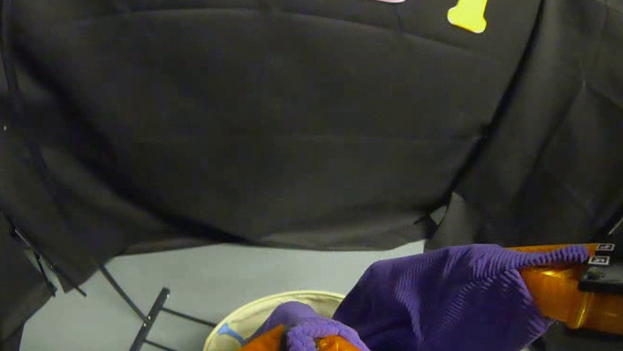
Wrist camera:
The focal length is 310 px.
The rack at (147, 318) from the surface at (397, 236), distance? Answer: About 97.3 cm
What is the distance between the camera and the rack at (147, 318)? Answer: About 78.6 cm
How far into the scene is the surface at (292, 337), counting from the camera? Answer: About 11.7 cm
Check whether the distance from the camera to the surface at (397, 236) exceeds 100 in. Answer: No
